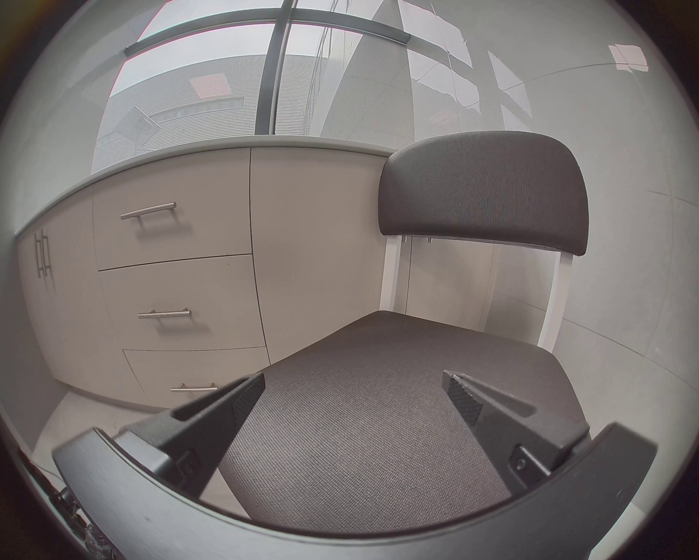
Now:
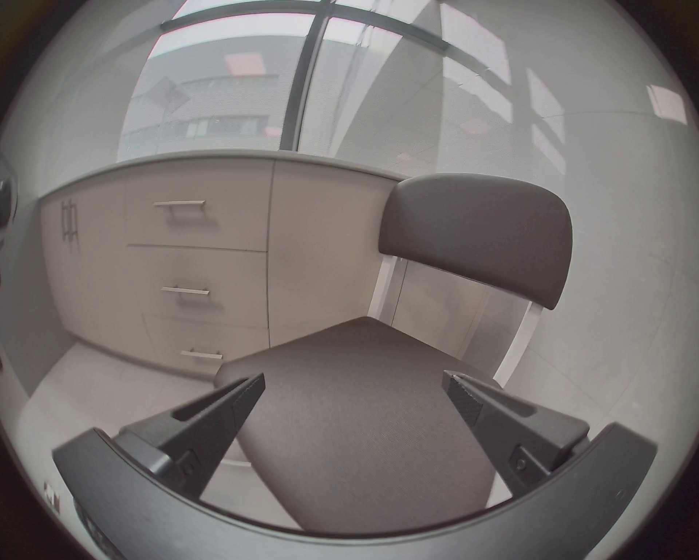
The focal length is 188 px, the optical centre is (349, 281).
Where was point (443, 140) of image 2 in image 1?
[417, 127]
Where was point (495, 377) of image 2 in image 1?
[540, 343]
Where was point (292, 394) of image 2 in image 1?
[314, 423]
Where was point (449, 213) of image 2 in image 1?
[453, 173]
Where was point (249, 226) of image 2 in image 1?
[227, 226]
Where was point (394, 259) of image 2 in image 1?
[399, 240]
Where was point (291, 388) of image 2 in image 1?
[310, 414]
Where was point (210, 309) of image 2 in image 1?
[196, 332]
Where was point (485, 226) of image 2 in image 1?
[495, 180]
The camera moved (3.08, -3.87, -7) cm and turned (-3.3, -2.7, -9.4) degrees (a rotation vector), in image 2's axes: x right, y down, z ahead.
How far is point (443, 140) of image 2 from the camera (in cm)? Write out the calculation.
Match in image 1: (417, 127)
Lens distortion: too large to triangulate
Depth ≈ 86.1 cm
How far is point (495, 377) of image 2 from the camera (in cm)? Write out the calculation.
Match in image 1: (540, 343)
Lens distortion: too large to triangulate
Depth ≈ 29.5 cm
